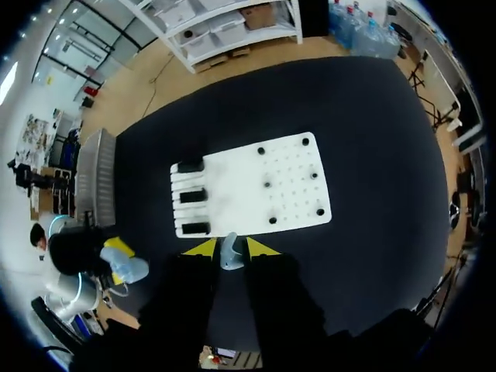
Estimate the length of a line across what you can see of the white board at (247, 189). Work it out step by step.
Real span ≈ 15.6 cm
Edge pixels: (240, 147), (256, 233)
Apparent span = √((256 - 240)² + (233 - 147)²) = 87 px
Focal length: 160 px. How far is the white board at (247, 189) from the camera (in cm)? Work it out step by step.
Depth = focal length × real span / apparent span = 160 × 15.6 / 87 = 28.7 cm
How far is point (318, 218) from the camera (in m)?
0.241
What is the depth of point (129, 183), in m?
0.390
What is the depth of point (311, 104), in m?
0.271
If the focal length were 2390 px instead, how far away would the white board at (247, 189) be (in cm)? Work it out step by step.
Depth = focal length × real span / apparent span = 2390 × 15.6 / 87 = 428.6 cm
